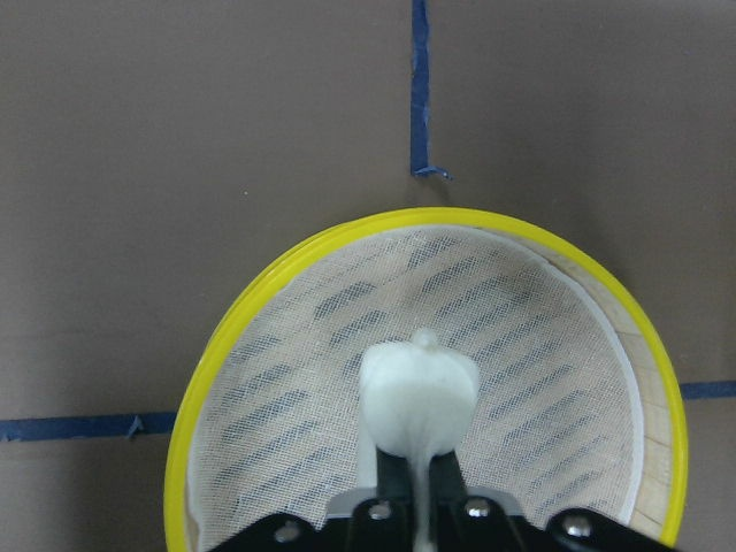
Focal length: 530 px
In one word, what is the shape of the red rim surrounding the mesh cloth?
The rim is yellow rather than red, and its shape is circular.
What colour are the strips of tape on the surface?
The strips of tape are blue.
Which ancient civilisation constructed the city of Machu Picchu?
Machu Picchu was constructed by the Inca civilisation.
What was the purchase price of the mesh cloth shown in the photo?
The price of the mesh cloth cannot be determined from the photo.
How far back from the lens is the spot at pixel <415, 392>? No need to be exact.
162 mm
